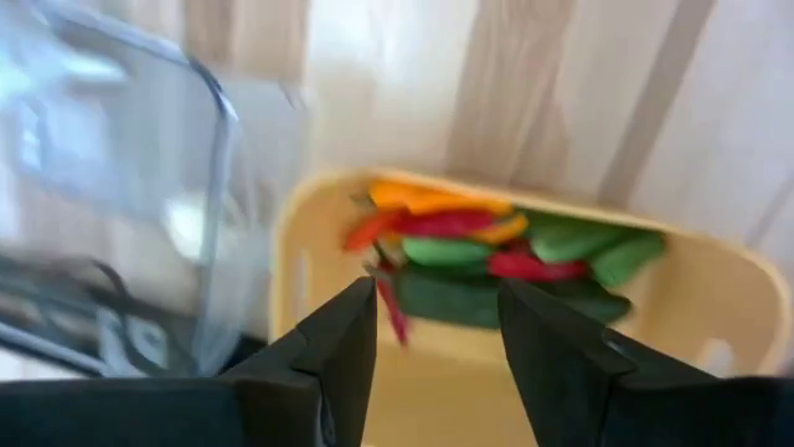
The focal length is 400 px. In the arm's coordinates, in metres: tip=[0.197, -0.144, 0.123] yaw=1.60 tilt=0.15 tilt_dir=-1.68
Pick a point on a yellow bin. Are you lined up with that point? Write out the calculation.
Yellow bin: pixel (710, 298)
Where the gripper would land: (451, 199)
Offset right in the picture ≈ 0.119 m
Offset up in the picture ≈ -0.036 m
Picture right, in the arm's axes = (cos(yaw), sin(yaw)) = (cos(1.60), sin(1.60)) = (-0.029, 1.000)
Picture up, in the arm's axes = (-sin(yaw), cos(yaw)) = (-1.000, -0.029)
Move = offset right × picture right + offset up × picture up = 0.119 × (-0.029, 1.000) + (-0.036) × (-1.000, -0.029) = (0.033, 0.120) m
Goal = tip + move = (0.197, -0.144) + (0.033, 0.120) = (0.230, -0.024) m
Distance to move = √(0.033² + 0.120²) = 0.124 m
Lined up (within 0.02 m)? 0.124 ≥ 0.02, so no
